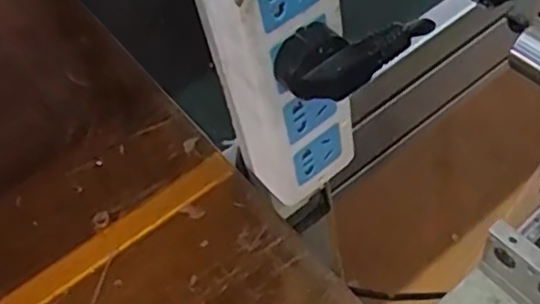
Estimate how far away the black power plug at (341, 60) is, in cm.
31.1
